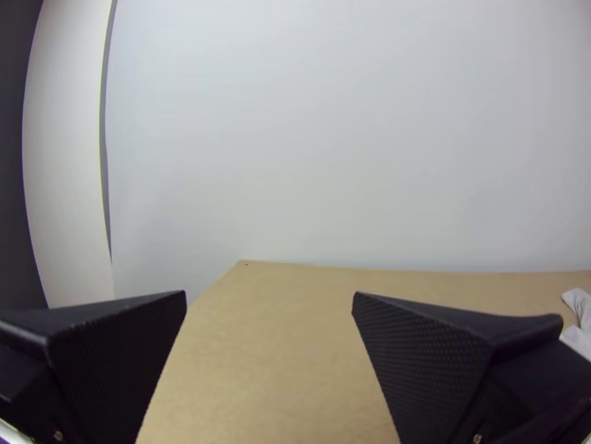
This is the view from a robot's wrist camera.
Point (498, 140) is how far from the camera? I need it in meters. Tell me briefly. Along the camera's viewing axis, point (498, 140) is 0.478 metres out.
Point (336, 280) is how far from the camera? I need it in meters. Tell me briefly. Along the camera's viewing axis, point (336, 280) is 0.512 metres out.
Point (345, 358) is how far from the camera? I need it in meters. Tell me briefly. Along the camera's viewing axis, point (345, 358) is 0.291 metres out.
